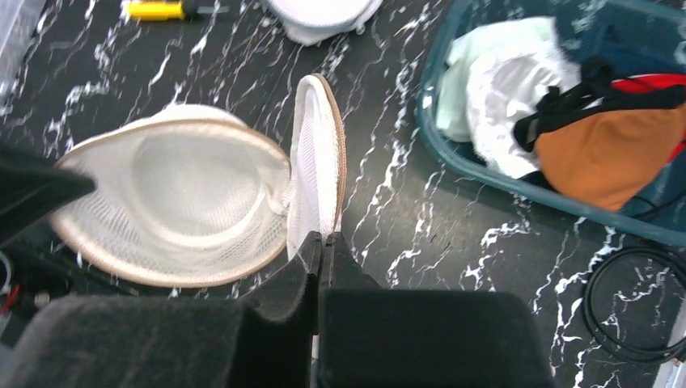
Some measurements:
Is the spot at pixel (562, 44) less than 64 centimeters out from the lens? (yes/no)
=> Yes.
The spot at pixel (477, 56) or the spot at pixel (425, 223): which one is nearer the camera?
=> The spot at pixel (477, 56).
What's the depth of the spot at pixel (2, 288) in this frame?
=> Approximately 44.9 centimeters.
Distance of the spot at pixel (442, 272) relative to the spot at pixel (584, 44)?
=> Approximately 32.3 centimeters.
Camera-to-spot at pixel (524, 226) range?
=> Approximately 44.9 centimeters.
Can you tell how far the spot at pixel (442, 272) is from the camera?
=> Approximately 44.8 centimeters.
